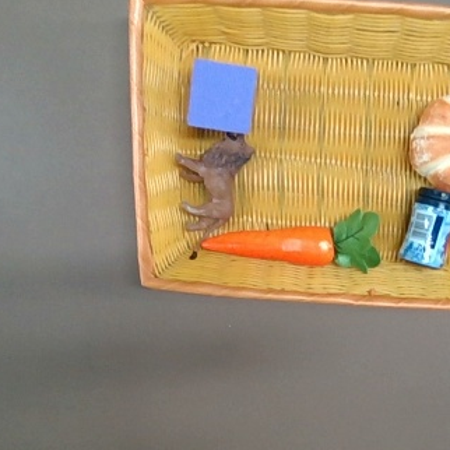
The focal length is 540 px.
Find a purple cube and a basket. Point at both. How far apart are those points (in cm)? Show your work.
Purple cube: pixel (224, 87), depth ≈ 50.6 cm
Basket: pixel (351, 69), depth ≈ 56.4 cm
Offset in the image plane ≈ 13.1 cm
Depth offset = 56.4 - 50.6 = 5.8 cm
Total distance = sqrt(offset in the image plane^2 + depth offset^2) = sqrt(13.1^2 + 5.8^2) = 14.3 cm
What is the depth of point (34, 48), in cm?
56.0
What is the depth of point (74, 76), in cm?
56.5
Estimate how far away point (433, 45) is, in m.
0.54
